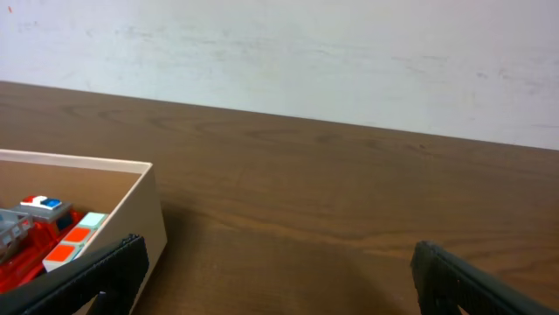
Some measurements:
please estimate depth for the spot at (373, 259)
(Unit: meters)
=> 0.30m
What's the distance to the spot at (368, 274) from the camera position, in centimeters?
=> 29cm
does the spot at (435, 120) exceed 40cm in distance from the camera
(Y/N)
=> Y
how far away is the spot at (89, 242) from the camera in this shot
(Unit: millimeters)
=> 176mm
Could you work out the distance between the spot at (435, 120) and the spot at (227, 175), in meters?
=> 0.42m
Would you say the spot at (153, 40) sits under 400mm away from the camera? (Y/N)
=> N
